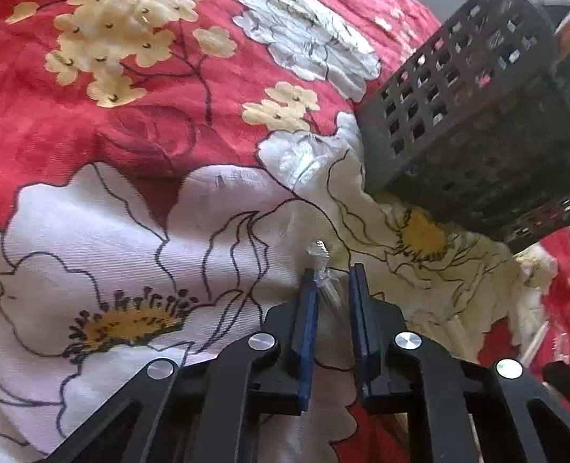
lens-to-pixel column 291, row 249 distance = 5 in
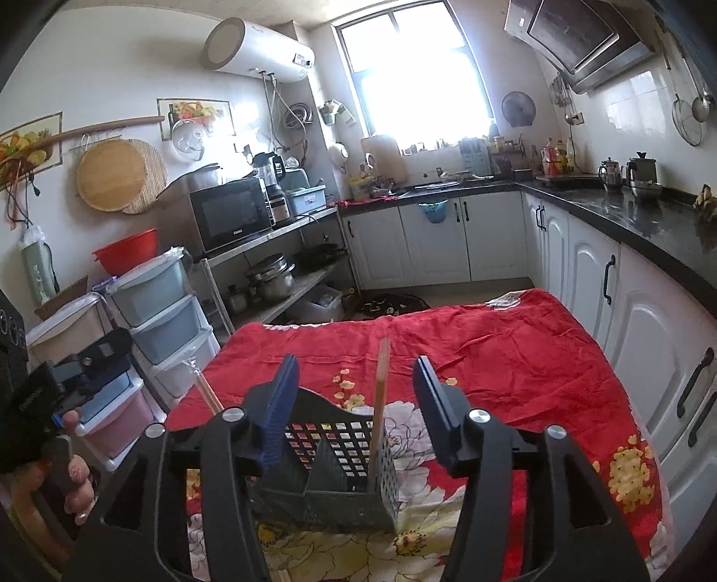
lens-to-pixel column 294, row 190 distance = 64 in
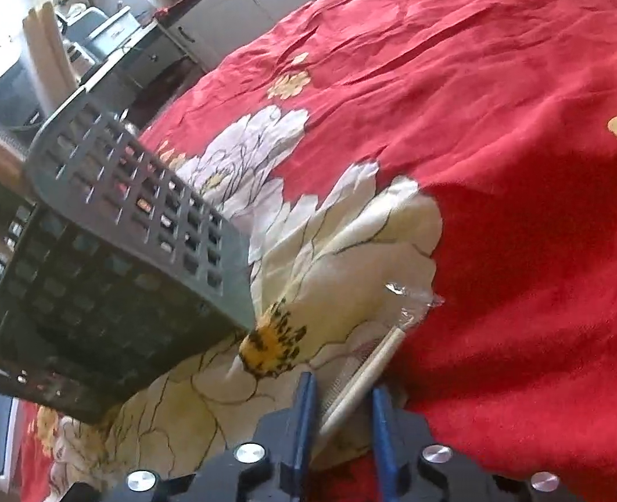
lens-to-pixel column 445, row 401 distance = 4 in
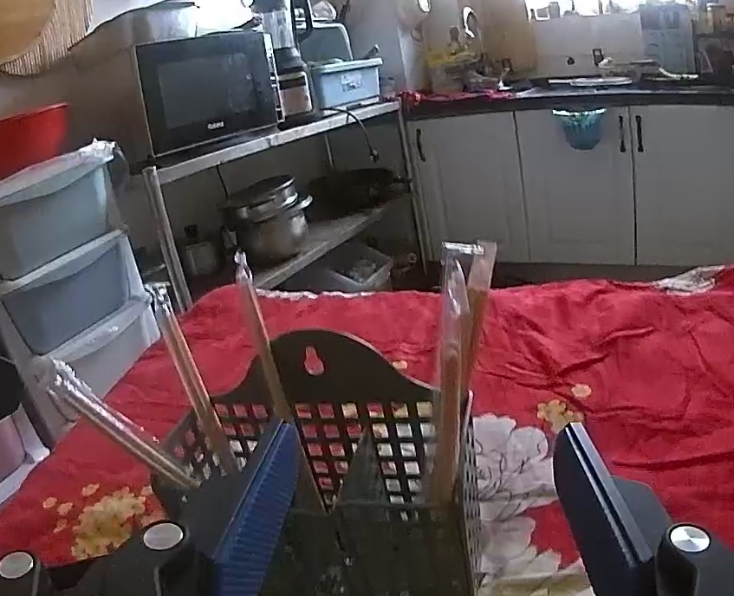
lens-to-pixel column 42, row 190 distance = 33 in
